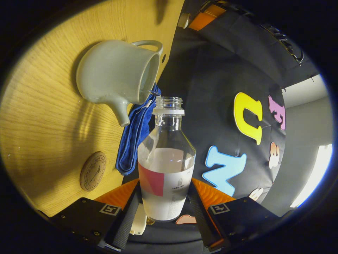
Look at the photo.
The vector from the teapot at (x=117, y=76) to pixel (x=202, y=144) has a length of 52 centimetres.
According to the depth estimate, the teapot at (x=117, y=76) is 6 centimetres from the camera.
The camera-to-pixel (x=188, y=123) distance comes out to 54 centimetres.
